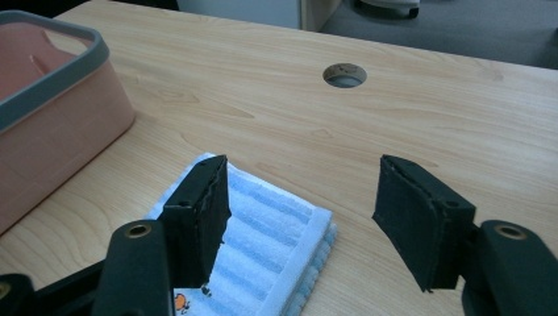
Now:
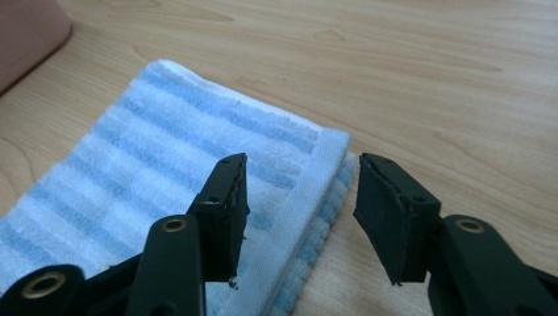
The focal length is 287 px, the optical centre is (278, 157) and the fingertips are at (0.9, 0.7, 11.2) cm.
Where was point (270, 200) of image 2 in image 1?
[281, 253]
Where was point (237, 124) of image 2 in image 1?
[260, 201]
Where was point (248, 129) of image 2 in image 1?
[266, 205]
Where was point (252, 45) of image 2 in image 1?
[267, 138]
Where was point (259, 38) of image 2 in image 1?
[272, 133]
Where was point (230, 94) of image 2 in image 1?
[255, 180]
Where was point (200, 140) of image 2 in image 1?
[235, 210]
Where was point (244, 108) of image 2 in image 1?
[264, 190]
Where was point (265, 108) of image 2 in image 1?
[278, 191]
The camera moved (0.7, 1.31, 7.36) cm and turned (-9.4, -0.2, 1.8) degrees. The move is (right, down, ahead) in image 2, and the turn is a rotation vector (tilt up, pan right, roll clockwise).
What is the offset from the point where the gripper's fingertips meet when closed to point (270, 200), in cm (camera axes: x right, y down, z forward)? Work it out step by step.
Same point in image 1: (281, 253)
Lens distortion: small
With the camera's turn undone = (281, 253) rotated by (9.4, 0.2, -1.8) degrees = (284, 203)
Parallax in x = 284 - 270 = 14 px
Pixels from centre = 284 - 278 = 6 px
Depth = (focal length * move right - pixels from centre * move ahead) / parallax = (287 * 0.7 - 6 * 7.36) / 14 = (200.9 - 44.16) / 14 = 156.74 / 14 = 11.2 cm
Right of the camera = (x - centre x) * depth / focal length = (270 - 278) * 11.2 / 287 = -0.3 cm
Down from the camera = (y - centre y) * depth / focal length = (200 - 157) * 11.2 / 287 = 1.7 cm
Offset = (right, down, depth) - fingertips = (-0.3, 1.7, 11.2) - (0.9, 0.7, 11.2) = (-1.2, 1.0, 0.0) cm
Would the fingertips close on that exact spot? yes
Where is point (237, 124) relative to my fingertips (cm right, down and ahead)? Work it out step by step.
Same point in image 1: (260, 201)
Lens distortion: small
With the camera's turn undone = (260, 201) rotated by (9.4, 0.2, -1.8) degrees = (262, 154)
Parallax in y = 154 - 124 = 30 px
Pixels from centre = 154 - 157 = -3 px
Depth = (focal length * move down - pixels from centre * move ahead) / parallax = (287 * 1.31 - (-3) * 7.36) / 30 = (375.97 - (-22.08)) / 30 = 398.05 / 30 = 13.3 cm
Right of the camera = (x - centre x) * depth / focal length = (237 - 278) * 13.3 / 287 = -1.9 cm
Down from the camera = (y - centre y) * depth / focal length = (124 - 157) * 13.3 / 287 = -1.5 cm
Offset = (right, down, depth) - fingertips = (-1.9, -1.5, 13.3) - (0.9, 0.7, 11.2) = (-2.8, -2.2, 2.1) cm
Would the fingertips close on that exact spot? no
